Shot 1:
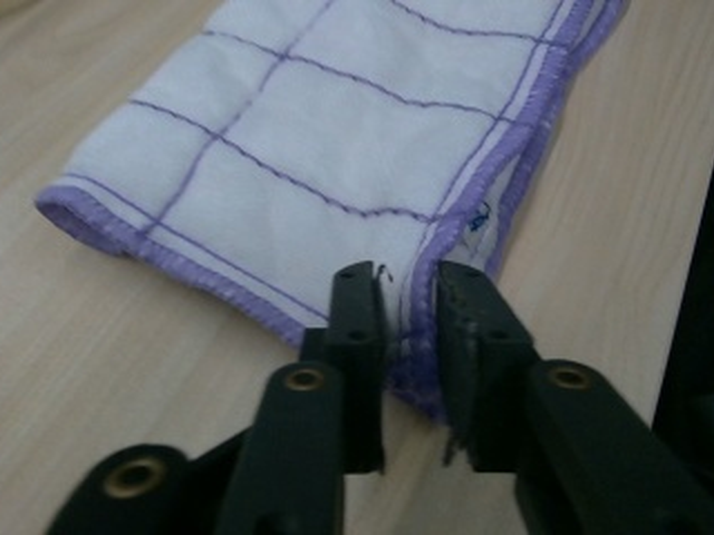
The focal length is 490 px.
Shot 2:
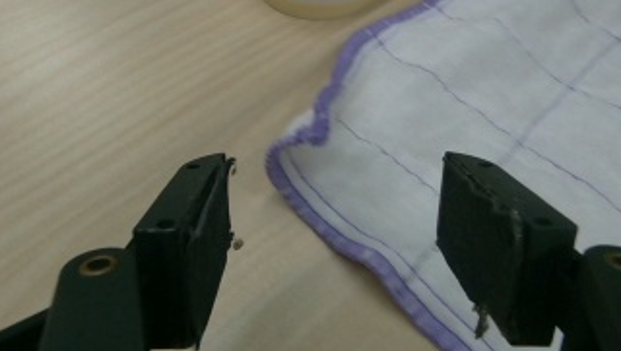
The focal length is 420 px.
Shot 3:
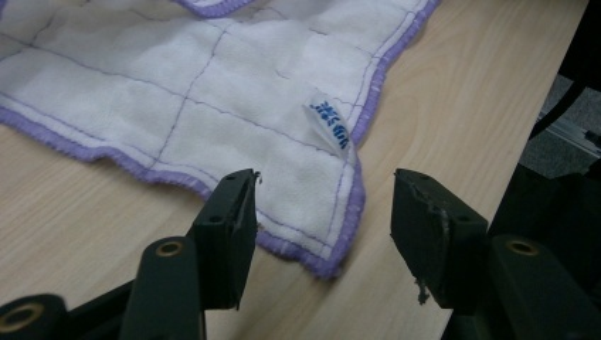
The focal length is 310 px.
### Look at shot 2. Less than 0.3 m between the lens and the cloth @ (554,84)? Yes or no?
Yes

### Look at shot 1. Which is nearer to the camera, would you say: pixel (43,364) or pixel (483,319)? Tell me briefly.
The nearer one is pixel (483,319).

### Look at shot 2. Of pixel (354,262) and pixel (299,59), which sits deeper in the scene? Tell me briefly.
Pixel (299,59) is more distant.

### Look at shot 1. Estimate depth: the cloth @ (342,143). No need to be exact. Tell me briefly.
Roughly 0.15 m.

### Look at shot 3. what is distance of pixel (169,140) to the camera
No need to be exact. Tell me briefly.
It's 0.14 m away.

